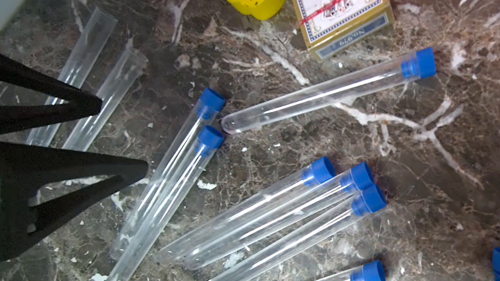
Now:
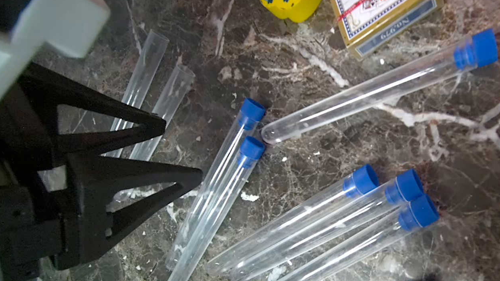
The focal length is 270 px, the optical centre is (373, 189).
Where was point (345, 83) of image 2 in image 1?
[306, 81]
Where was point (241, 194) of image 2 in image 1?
[197, 183]
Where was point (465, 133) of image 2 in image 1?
[410, 133]
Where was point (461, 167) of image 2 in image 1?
[406, 161]
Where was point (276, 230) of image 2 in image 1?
[234, 217]
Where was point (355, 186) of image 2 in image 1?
[313, 176]
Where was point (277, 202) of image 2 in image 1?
[236, 191]
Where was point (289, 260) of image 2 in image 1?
[247, 246]
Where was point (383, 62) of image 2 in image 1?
[341, 66]
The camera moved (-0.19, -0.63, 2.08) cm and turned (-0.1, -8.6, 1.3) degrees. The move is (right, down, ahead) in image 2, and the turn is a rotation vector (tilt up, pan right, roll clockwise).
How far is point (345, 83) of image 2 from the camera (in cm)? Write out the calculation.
Same point in image 1: (306, 81)
Lens distortion: small, but non-square pixels can throw off triangulation
Estimated depth ≈ 18.4 cm
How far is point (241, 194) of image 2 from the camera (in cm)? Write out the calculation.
Same point in image 1: (197, 183)
Lens distortion: small
Corrected for the turn = (197, 183) rotated by (0.1, 8.6, -1.3) degrees = (250, 186)
Parallax in x = 250 - 241 = 9 px, too small to triangulate
Estimated depth ≈ 21.9 cm
